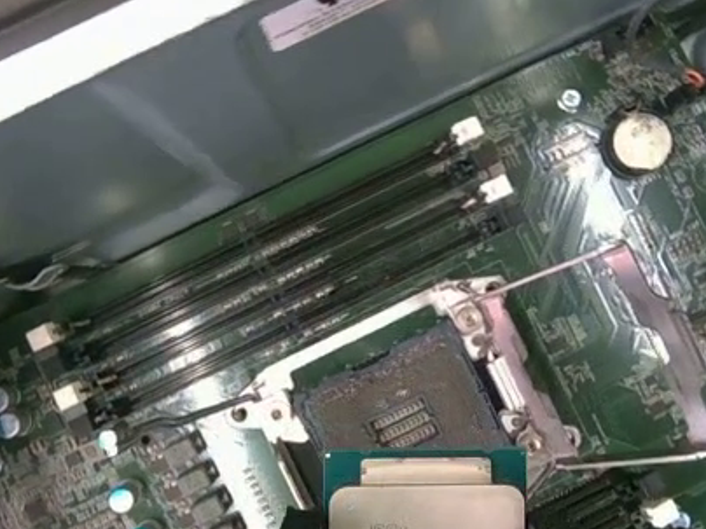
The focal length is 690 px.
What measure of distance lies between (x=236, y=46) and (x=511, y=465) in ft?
0.333

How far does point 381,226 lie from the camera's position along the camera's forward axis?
23.3 centimetres

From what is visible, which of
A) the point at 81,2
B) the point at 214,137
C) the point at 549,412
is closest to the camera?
the point at 81,2

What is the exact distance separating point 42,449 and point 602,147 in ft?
0.704

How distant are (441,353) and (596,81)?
4.26 inches

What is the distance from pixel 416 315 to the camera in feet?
0.760

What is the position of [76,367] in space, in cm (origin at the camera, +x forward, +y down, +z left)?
(22.3, 3.3, 8.8)

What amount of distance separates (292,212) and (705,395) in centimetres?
15.4

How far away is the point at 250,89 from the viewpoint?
0.147 metres

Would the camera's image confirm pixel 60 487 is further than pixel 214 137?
Yes

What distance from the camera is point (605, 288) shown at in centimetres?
23.1

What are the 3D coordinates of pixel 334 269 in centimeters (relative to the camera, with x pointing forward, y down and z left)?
(23.3, 0.2, 0.6)

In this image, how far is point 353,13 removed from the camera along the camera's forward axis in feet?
0.435

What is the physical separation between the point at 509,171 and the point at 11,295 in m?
0.166

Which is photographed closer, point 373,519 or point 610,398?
point 373,519

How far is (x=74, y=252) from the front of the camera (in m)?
0.222

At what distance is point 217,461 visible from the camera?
0.764 ft

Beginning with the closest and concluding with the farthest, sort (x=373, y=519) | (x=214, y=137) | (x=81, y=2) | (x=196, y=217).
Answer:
(x=81, y=2), (x=373, y=519), (x=214, y=137), (x=196, y=217)

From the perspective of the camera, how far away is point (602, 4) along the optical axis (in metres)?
0.210

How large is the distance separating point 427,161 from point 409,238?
0.087ft

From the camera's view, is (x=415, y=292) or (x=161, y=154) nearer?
(x=161, y=154)

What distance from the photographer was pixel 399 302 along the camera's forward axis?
0.762ft

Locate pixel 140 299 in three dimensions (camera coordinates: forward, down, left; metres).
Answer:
(0.234, 0.012, 0.070)
